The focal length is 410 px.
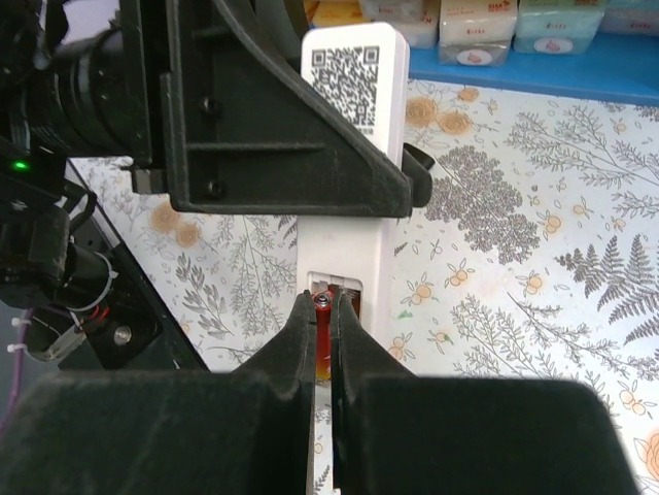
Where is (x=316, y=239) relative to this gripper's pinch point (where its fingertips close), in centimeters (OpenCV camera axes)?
(-0.4, -2.4, 0.7)

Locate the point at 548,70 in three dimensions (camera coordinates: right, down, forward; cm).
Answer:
(21.9, -18.2, 40.2)

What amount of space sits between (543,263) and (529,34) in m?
0.223

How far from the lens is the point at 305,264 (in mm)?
160

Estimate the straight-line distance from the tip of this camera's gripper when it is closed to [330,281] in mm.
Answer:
12

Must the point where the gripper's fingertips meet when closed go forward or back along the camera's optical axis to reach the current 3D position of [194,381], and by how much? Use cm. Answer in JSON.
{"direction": "back", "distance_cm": 11.5}

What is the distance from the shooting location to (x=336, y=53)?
0.140m

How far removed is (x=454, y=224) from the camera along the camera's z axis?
0.380 metres

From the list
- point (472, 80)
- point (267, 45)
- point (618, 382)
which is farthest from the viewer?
point (472, 80)

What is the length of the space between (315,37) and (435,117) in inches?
12.37

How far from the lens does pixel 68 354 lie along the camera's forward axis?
425 millimetres

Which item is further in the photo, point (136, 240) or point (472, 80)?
point (136, 240)

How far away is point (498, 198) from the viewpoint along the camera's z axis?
379mm

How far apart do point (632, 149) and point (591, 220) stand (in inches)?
3.26

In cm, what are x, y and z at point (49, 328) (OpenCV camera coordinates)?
(-31.2, 8.5, 44.6)

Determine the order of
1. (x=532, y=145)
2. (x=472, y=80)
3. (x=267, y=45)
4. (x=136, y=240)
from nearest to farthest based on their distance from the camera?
1. (x=267, y=45)
2. (x=532, y=145)
3. (x=472, y=80)
4. (x=136, y=240)

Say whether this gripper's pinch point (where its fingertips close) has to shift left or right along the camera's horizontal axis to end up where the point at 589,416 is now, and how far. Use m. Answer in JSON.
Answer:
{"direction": "right", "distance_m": 0.022}

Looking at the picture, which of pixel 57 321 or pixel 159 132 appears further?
pixel 57 321

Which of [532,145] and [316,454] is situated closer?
[316,454]

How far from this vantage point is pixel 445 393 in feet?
0.109

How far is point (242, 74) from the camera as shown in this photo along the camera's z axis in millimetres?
144

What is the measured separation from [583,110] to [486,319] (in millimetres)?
231

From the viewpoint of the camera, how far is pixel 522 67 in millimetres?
410

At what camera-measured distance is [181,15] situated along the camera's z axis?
5.28 inches

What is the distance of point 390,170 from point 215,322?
31.4 cm

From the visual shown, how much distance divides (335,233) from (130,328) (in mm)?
344

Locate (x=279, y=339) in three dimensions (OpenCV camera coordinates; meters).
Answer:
(-0.012, 0.022, 0.100)
